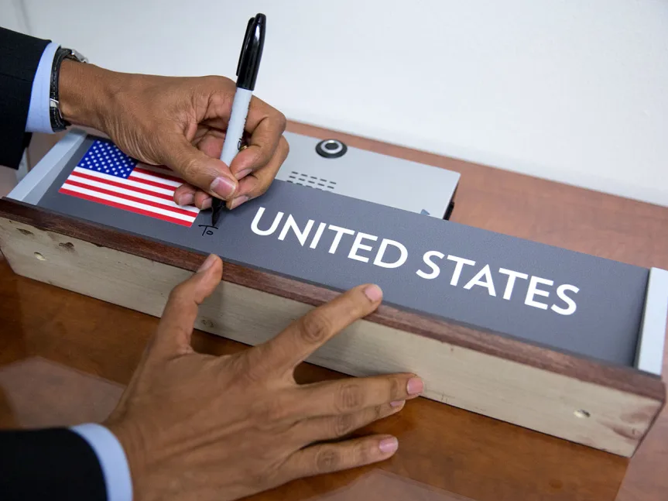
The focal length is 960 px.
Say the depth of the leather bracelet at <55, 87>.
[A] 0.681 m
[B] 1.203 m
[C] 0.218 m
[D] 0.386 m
A
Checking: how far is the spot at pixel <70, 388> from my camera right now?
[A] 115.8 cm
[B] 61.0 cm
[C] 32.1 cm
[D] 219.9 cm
B
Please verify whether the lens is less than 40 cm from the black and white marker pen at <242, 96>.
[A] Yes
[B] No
B
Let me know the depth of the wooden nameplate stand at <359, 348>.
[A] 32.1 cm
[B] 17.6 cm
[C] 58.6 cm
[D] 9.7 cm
C
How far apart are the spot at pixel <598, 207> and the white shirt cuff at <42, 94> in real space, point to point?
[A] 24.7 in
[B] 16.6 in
B
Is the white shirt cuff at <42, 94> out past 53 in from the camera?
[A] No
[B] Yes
A
